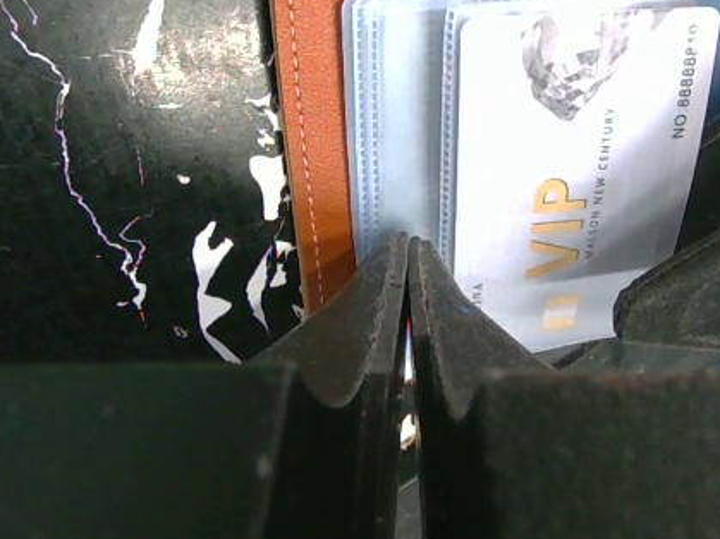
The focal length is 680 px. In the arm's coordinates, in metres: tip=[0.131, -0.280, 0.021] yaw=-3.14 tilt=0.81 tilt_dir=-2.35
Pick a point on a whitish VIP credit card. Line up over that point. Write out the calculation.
Whitish VIP credit card: at (581, 105)
Going straight down, the gripper lands at: (378, 237)
Error right in the picture ≈ 0.030 m
Error up in the picture ≈ 0.034 m
Picture right, in the arm's axes = (cos(yaw), sin(yaw)) = (cos(-3.14), sin(-3.14)) = (-1.000, -0.002)
Picture up, in the arm's axes = (-sin(yaw), cos(yaw)) = (0.002, -1.000)
Move = error right * picture right + error up * picture up = 0.030 * (-1.000, -0.002) + 0.034 * (0.002, -1.000) = (-0.030, -0.034) m
Target = tip + move = (0.131, -0.280) + (-0.030, -0.034) = (0.101, -0.314) m
Length of the move = sqrt((-0.030)^2 + (-0.034)^2) = 0.045 m
Already lined up (within 0.02 m)? 0.045 >= 0.02, so no
